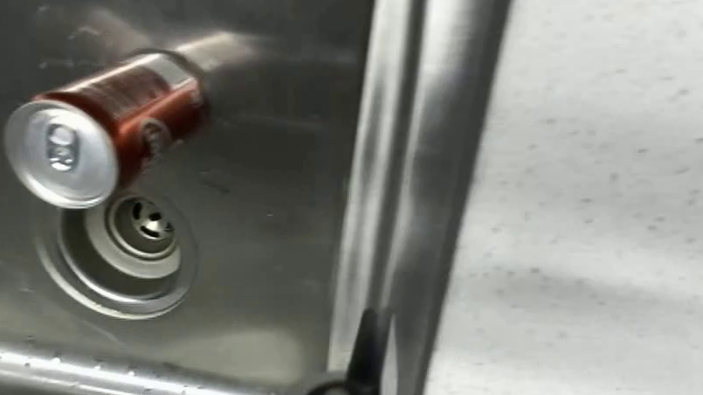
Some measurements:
Q1. Please estimate the real-world length of the can located at [97, 128], taking its longest visible dimension. Reply in plain English.
A1. Approximately 0.115 meters.

Q2. How far back from the lens is the can located at [97, 128]? Reply in plain English.
A2. It's about 0.298 meters away.

